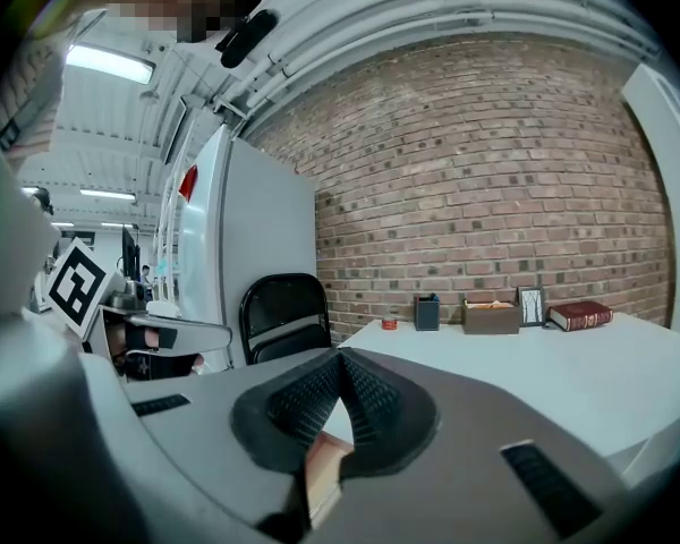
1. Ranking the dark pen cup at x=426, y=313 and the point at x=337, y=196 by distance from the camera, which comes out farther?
The point at x=337, y=196.
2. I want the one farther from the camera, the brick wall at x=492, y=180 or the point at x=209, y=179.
The brick wall at x=492, y=180.
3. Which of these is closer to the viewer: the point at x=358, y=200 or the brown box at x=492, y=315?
The brown box at x=492, y=315.
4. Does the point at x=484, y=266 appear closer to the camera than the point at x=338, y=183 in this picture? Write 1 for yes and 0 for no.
1
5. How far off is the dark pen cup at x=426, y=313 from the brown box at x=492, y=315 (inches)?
~9.2 inches.
